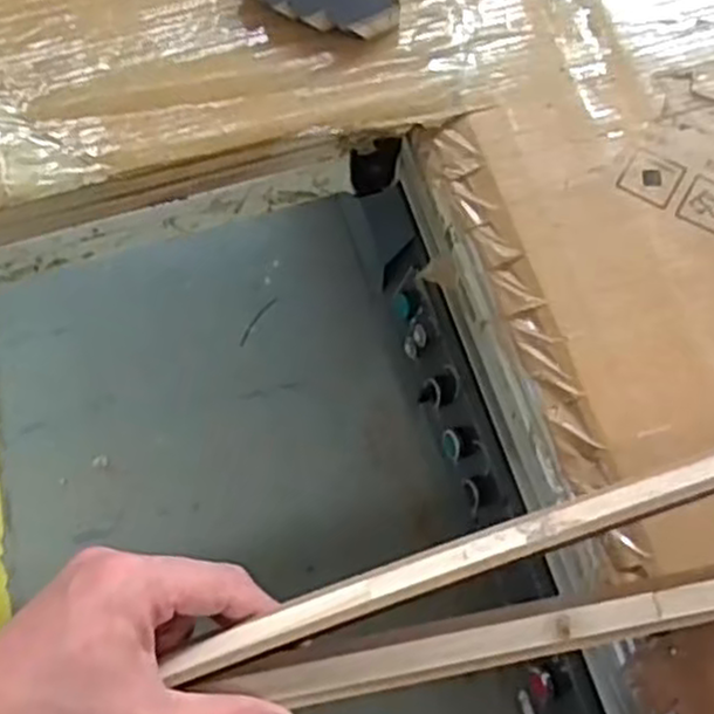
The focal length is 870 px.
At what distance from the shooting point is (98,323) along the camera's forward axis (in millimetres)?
1497

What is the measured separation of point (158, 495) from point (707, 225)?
109.2cm

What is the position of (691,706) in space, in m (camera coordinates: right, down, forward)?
(0.179, 0.187, 0.467)

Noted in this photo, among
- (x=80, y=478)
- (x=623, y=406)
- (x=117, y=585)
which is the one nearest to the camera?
(x=117, y=585)

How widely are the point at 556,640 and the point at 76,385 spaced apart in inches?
49.31

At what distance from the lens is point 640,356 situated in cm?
53.5

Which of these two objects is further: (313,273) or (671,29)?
(313,273)

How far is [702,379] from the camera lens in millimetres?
529

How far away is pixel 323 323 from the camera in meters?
1.51

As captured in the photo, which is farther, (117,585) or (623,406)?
(623,406)

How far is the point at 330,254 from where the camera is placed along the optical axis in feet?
5.00

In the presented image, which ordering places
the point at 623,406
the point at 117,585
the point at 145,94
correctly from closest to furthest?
the point at 117,585
the point at 623,406
the point at 145,94

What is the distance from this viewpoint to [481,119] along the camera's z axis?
592 millimetres

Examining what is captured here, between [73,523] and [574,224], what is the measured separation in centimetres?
110.2

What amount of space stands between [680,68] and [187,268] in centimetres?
105.1

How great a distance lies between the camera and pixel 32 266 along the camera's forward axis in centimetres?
64.8

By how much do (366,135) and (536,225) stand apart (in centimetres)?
13.5

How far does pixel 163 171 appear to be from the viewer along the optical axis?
0.59 m

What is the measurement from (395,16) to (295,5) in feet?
0.23

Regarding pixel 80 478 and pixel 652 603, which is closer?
pixel 652 603

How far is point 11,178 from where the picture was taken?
0.58 meters

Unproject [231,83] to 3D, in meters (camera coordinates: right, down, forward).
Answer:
(-0.086, -0.187, 0.599)

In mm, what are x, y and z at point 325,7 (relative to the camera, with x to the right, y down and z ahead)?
(-22, -243, 607)
